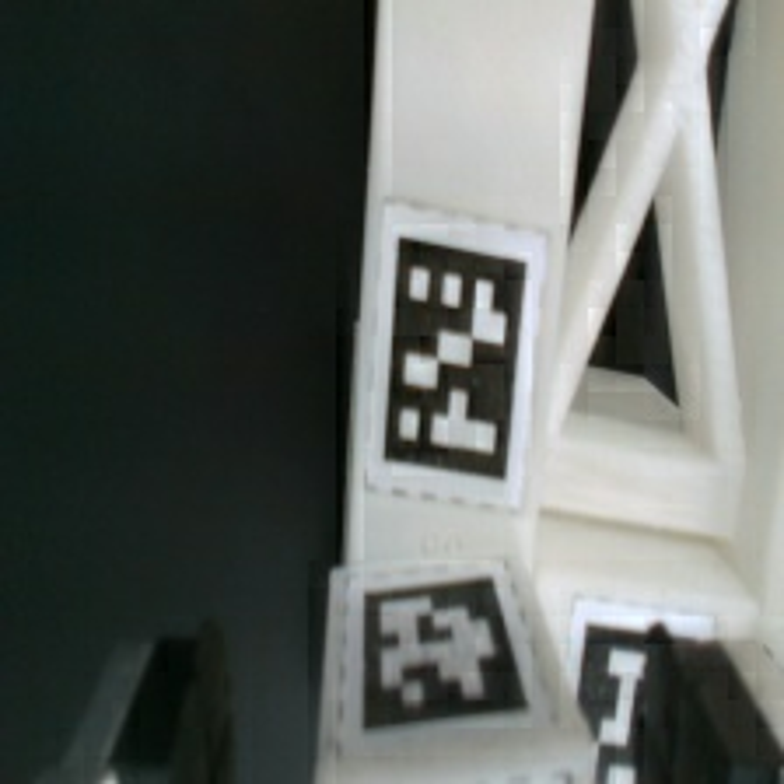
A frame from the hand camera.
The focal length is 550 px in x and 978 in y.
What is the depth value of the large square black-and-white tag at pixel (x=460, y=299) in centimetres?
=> 8.2 cm
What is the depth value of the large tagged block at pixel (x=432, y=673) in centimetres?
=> 7.1 cm
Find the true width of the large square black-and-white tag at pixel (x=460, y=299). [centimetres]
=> 2.3 cm
